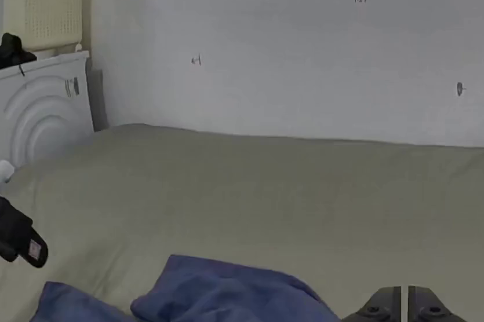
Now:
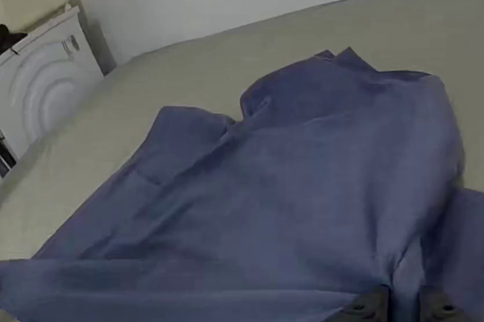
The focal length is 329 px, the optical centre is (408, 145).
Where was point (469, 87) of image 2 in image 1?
[421, 275]
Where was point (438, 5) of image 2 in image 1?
[410, 173]
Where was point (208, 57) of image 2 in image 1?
[202, 165]
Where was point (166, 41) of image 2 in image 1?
[159, 120]
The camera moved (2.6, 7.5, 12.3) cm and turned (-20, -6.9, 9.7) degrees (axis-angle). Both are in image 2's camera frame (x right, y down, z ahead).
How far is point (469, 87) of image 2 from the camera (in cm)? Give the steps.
In image 1: (421, 275)
Lens distortion: too large to triangulate
Depth ≈ 34.7 cm
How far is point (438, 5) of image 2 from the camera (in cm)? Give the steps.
In image 1: (410, 173)
Lens distortion: too large to triangulate
Depth ≈ 65.2 cm
